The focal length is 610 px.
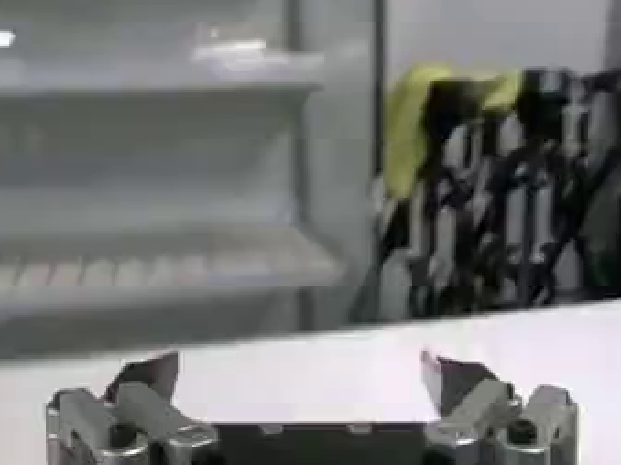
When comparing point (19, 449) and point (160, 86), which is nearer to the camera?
point (19, 449)

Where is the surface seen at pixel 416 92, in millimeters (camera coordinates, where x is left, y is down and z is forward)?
(-217, -290, 1264)

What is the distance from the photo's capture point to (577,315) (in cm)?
72.6

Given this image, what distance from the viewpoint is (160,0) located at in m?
1.310

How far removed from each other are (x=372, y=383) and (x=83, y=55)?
1.049 meters

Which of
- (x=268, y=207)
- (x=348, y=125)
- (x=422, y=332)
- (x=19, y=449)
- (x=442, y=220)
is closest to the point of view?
(x=19, y=449)

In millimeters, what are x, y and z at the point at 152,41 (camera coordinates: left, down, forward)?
(353, -427, 1319)

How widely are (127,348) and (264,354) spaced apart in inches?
34.53

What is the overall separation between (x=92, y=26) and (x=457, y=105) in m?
0.788

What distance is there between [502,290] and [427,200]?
0.295m

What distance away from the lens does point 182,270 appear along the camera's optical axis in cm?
109.6

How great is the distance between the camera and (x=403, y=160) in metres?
1.290

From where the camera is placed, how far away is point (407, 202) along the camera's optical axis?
4.299ft

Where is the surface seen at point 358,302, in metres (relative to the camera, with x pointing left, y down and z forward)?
(-0.083, 0.126, 1.098)

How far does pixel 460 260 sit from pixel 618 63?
109.4 centimetres

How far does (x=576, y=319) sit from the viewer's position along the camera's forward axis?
2.341ft

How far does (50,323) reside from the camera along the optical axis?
1.330 m

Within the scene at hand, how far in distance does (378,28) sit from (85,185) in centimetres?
74.1

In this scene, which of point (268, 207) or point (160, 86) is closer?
point (160, 86)

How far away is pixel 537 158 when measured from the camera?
138.5cm

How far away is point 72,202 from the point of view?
1314 millimetres

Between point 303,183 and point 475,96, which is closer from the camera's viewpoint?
point 475,96

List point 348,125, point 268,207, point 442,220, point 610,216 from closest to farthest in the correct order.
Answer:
point 348,125, point 442,220, point 268,207, point 610,216
